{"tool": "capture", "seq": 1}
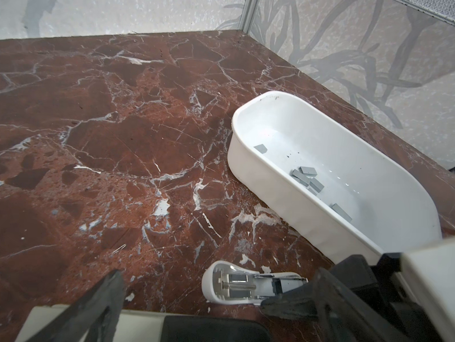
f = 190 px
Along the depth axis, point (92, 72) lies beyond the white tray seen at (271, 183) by 89mm.
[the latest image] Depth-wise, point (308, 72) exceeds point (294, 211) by 429mm.
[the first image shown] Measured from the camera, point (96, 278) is 151mm away.
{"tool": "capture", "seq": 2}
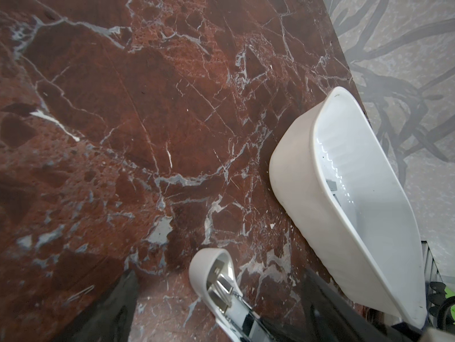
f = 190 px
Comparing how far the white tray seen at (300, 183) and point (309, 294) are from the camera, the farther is the white tray seen at (300, 183).
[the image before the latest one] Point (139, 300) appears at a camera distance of 153mm.
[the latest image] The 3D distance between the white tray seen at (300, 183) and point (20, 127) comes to 201mm.
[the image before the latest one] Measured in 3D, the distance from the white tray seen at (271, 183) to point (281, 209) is 37mm.
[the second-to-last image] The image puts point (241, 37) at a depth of 616mm.
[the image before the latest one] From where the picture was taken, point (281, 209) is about 226mm away.
